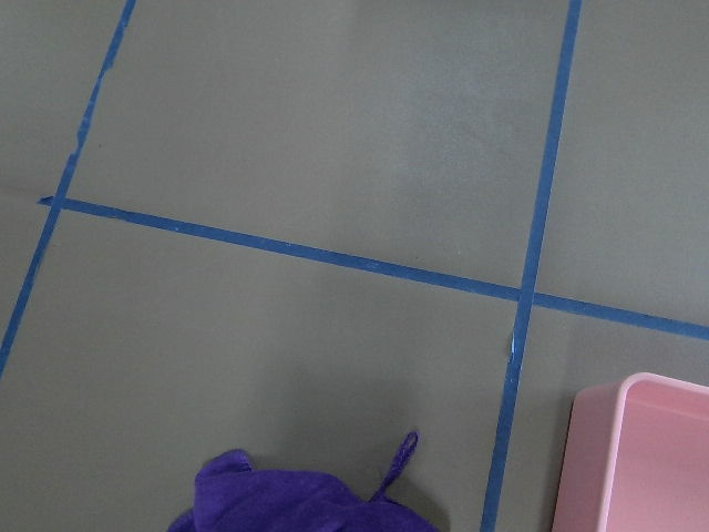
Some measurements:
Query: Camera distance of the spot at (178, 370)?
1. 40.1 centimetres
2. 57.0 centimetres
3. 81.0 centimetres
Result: 1
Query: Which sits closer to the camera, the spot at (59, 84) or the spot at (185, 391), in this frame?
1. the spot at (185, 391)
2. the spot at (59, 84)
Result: 1
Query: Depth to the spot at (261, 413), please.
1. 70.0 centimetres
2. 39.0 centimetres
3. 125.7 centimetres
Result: 2
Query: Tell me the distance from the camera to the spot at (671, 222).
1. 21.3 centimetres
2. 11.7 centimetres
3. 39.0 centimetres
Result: 3
